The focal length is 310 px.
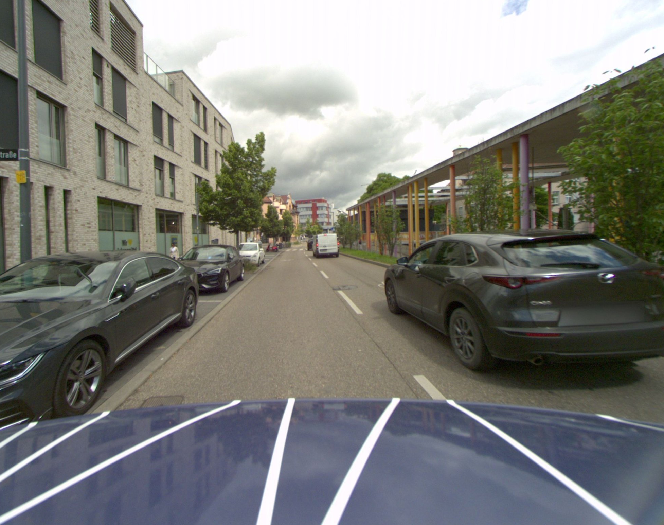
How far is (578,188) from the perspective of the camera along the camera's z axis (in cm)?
615

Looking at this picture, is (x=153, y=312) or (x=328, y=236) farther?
(x=328, y=236)

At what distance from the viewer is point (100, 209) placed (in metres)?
13.4

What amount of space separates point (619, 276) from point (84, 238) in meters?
15.6

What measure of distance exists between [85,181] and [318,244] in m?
15.5

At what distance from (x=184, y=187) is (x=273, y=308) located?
18.2 meters

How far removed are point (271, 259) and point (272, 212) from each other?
53.3 ft

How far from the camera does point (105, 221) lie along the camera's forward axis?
13.7 m

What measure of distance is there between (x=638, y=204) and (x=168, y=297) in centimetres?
727

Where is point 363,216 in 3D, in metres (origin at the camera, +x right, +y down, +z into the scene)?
(4.52, -7.49, 51.13)

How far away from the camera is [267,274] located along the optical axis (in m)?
15.2

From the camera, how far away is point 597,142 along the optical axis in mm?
5774

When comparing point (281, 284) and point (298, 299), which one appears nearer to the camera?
point (298, 299)

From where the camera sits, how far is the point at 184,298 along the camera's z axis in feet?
16.6

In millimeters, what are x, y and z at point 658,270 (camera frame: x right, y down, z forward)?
(2408, 47, 2696)

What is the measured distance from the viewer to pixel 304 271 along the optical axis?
1442 centimetres

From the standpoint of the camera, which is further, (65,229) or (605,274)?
(65,229)

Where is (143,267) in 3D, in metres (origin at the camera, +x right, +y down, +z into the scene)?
(-2.80, 0.08, 4.23)

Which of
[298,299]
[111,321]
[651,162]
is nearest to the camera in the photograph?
[111,321]

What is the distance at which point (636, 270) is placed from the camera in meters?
3.02

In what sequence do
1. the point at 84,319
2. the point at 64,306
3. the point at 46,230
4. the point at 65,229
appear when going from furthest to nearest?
the point at 65,229 → the point at 46,230 → the point at 64,306 → the point at 84,319

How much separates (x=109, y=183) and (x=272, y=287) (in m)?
9.97

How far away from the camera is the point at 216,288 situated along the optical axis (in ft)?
27.7
